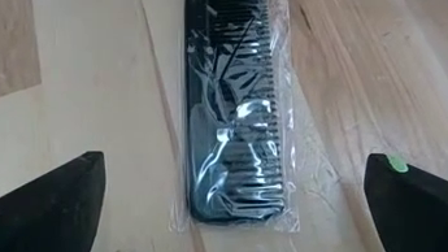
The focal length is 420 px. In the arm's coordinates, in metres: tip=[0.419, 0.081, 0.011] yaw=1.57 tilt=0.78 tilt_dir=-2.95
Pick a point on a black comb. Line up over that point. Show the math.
Black comb: pixel (235, 153)
Going straight down, the gripper lands at: (244, 186)
Offset right in the picture ≈ -0.003 m
Offset up in the picture ≈ 0.010 m
Picture right, in the arm's axes = (cos(yaw), sin(yaw)) = (cos(1.57), sin(1.57)) = (0.001, 1.000)
Picture up, in the arm's axes = (-sin(yaw), cos(yaw)) = (-1.000, 0.001)
Move = offset right × picture right + offset up × picture up = -0.003 × (0.001, 1.000) + 0.010 × (-1.000, 0.001) = (-0.010, -0.003) m
Goal = tip + move = (0.419, 0.081) + (-0.010, -0.003) = (0.409, 0.078) m
Length of the move = √((-0.010)² + (-0.003)²) = 0.010 m
Lined up to begin with (within 0.02 m)? 0.010 < 0.02, so yes
